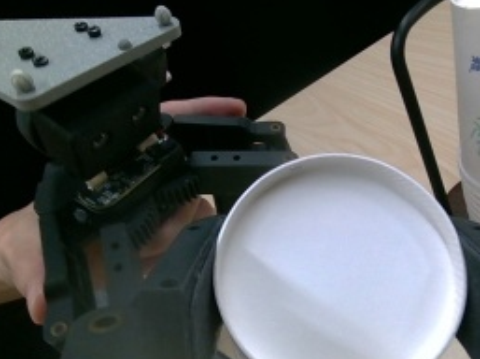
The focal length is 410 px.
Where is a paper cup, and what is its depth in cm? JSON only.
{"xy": [342, 283], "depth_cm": 8.2}
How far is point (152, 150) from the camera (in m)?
0.174
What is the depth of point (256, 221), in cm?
8.7
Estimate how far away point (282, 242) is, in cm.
8.5
